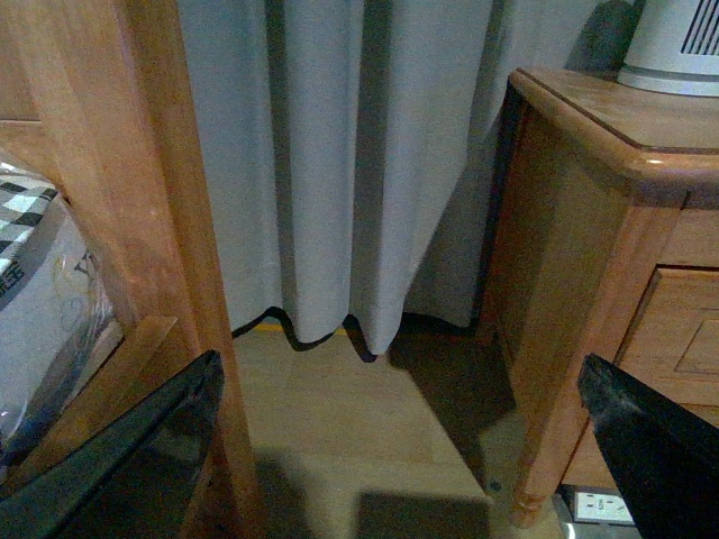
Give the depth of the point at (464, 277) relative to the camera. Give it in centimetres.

81.7 cm, roughly.

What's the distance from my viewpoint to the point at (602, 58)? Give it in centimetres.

The point at (602, 58) sits about 62.5 cm away.

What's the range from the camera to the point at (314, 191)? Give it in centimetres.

Estimated at 68.6 cm.

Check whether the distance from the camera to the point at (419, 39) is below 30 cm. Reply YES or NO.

NO.

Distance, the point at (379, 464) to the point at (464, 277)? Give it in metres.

Around 0.355 m, point to point.

